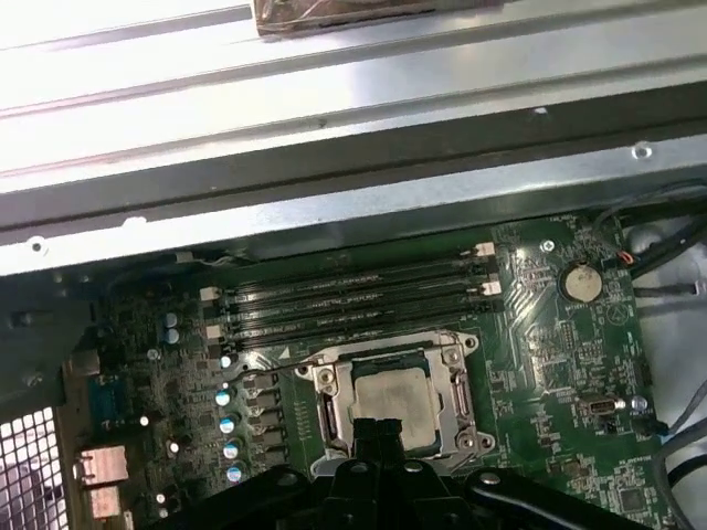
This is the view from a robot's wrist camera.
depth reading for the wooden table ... not in the image
the cpu camera distance ... 234mm
farther from camera (the point at (451, 422) vs the point at (56, 175)) ... the point at (56, 175)
